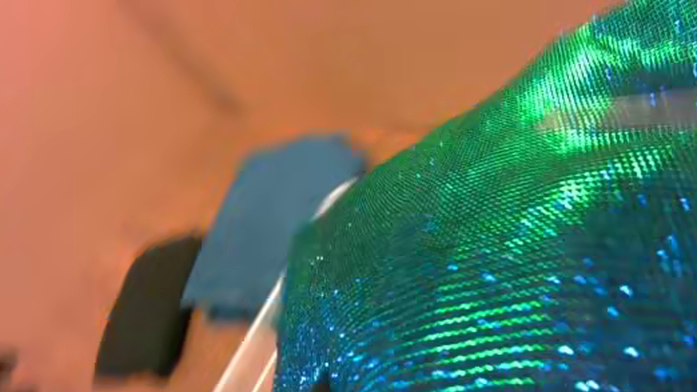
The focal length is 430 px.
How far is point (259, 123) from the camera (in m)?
0.91
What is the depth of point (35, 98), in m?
0.76
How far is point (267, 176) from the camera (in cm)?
68.4
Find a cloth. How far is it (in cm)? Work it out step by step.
Pixel: (290, 174)
Edges: (200, 304), (327, 136)
Apparent size = √((327 − 200)² + (304 − 136)²) = 211 px
Physical size ≈ 31.5 cm
Distance from the camera = focal length × physical size / apparent size = 430 × 31.5 / 211 = 64.2 cm
